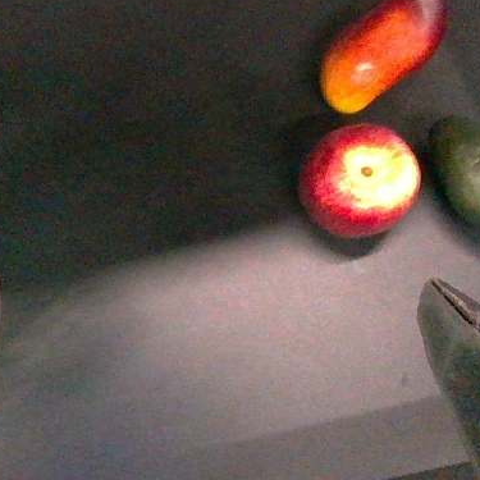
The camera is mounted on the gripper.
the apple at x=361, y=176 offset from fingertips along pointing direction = 214 mm
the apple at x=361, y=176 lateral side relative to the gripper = Right
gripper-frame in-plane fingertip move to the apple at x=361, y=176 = Right: 119 mm, down: 95 mm
